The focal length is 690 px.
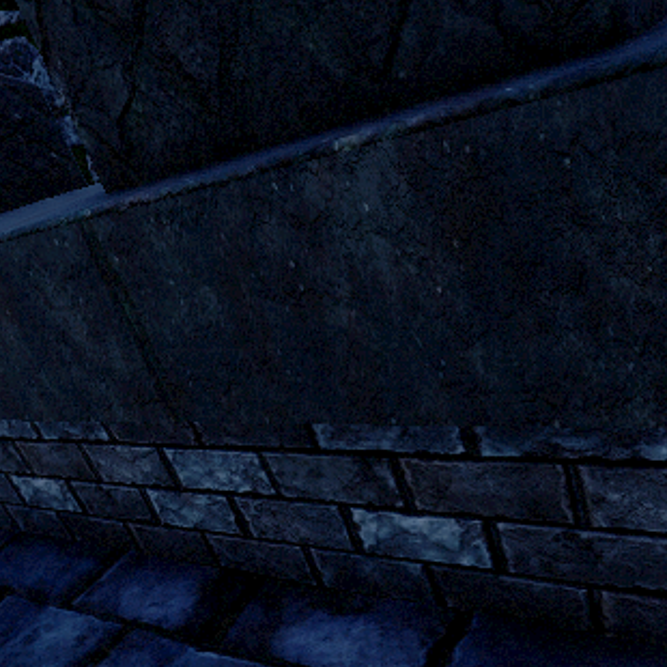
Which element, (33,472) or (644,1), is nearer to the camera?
(644,1)

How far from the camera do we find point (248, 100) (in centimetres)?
157

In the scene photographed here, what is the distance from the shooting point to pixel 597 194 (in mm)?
974

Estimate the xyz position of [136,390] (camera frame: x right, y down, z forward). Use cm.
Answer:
(-50, 16, 179)

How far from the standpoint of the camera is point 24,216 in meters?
2.28

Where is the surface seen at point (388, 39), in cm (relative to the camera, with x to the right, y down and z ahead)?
(10, -51, 134)

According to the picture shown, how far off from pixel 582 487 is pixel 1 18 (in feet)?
19.4

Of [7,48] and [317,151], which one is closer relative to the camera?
[317,151]

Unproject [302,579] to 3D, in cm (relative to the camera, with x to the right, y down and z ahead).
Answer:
(-8, 68, 181)

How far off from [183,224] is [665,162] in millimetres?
887

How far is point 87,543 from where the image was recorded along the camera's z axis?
2421 mm

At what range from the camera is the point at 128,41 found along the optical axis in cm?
167

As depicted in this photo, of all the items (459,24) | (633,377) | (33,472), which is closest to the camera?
(633,377)

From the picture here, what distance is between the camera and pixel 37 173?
364cm

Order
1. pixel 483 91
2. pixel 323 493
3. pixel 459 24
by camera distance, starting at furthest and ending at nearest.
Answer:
pixel 323 493 > pixel 459 24 > pixel 483 91

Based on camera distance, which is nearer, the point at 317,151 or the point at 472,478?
the point at 317,151

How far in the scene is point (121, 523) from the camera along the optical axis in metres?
2.21

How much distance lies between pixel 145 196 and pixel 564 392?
35.8 inches

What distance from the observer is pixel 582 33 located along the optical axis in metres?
1.17

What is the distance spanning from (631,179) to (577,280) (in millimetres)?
160

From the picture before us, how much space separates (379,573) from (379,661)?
22 cm

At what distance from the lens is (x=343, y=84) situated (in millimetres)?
1431

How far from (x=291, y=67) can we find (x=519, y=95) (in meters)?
0.62
